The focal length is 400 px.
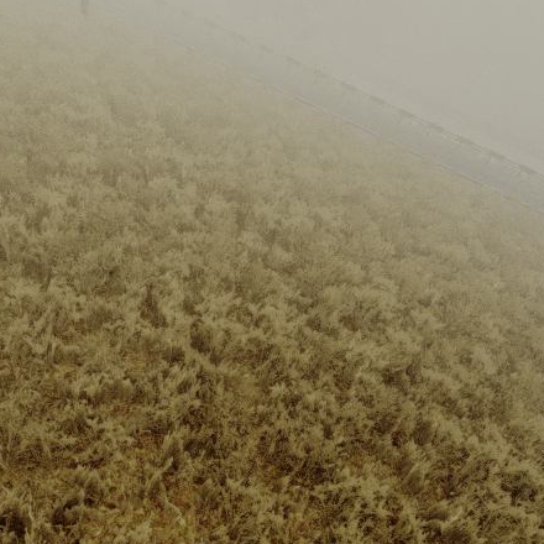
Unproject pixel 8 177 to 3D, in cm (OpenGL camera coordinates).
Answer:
(-348, 123, -524)

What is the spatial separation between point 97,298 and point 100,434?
1693mm

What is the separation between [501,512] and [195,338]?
3712mm

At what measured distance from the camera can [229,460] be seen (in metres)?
3.20

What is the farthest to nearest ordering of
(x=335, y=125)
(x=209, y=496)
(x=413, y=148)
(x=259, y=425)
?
(x=413, y=148), (x=335, y=125), (x=259, y=425), (x=209, y=496)

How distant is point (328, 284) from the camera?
6693 millimetres

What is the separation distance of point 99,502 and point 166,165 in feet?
20.5

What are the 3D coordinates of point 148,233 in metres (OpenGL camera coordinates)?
(-1.97, 0.60, -6.33)

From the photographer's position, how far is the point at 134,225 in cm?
617

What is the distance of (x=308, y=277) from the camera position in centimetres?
593

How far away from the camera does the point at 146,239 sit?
19.0ft

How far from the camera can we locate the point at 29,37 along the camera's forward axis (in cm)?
1123

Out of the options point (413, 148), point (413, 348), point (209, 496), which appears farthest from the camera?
point (413, 148)

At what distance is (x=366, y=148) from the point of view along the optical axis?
48.9 feet

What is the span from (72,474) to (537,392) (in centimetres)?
592

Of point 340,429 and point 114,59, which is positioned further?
point 114,59

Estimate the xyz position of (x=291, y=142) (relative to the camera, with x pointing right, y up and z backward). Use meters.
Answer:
(0.57, 3.92, -12.52)

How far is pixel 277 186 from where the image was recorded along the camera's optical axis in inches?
395

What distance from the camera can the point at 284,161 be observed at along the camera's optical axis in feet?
34.8

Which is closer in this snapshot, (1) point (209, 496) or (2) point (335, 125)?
(1) point (209, 496)

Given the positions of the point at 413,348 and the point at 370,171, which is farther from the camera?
the point at 370,171
